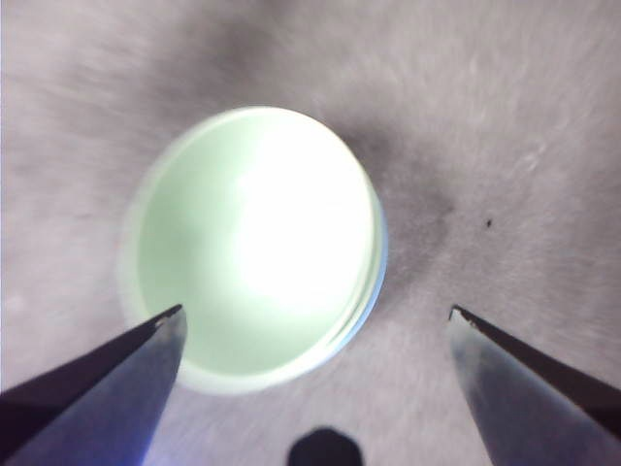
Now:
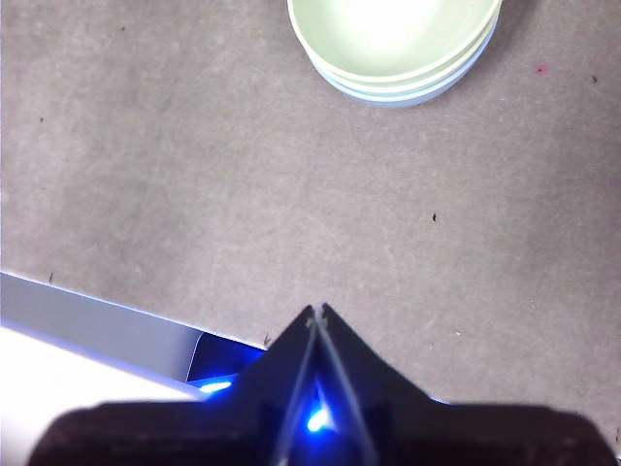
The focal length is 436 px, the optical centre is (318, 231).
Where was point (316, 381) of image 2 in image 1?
on the gripper
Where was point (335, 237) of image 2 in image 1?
out of view
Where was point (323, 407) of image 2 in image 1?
moved
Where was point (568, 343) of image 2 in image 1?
out of view
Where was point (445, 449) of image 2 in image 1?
on the gripper
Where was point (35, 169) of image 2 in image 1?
[63, 280]
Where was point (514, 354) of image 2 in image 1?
out of view
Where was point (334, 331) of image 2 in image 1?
on the gripper
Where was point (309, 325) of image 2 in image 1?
on the gripper
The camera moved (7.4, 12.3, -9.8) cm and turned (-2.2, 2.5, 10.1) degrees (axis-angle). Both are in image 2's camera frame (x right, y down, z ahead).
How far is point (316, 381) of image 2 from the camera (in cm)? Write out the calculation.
Same point in image 1: it moves with the camera, so can't triangulate
Depth by eye ≈ 11.9 cm
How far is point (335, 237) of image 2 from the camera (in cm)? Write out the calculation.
Same point in image 1: out of view, so can't triangulate
Depth by eye ≈ 35.2 cm
